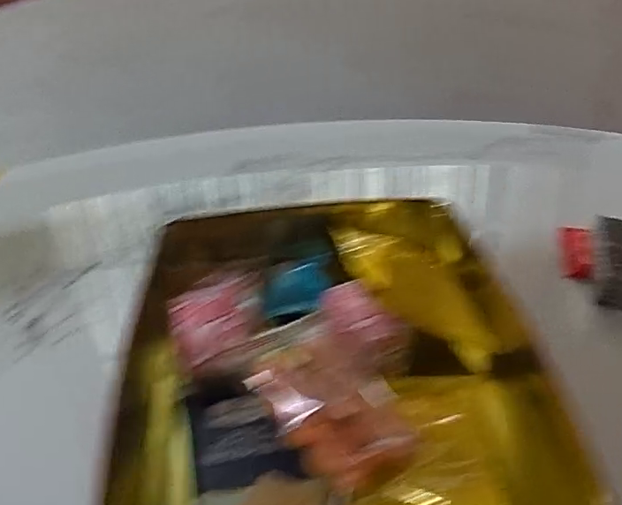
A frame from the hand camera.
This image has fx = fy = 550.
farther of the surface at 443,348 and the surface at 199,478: The surface at 443,348
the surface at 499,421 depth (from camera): 24.0 centimeters
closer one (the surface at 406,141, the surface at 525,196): The surface at 525,196
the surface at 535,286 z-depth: 34.1 centimeters
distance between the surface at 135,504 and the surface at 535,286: 27.8 centimeters
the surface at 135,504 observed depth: 18.7 centimeters
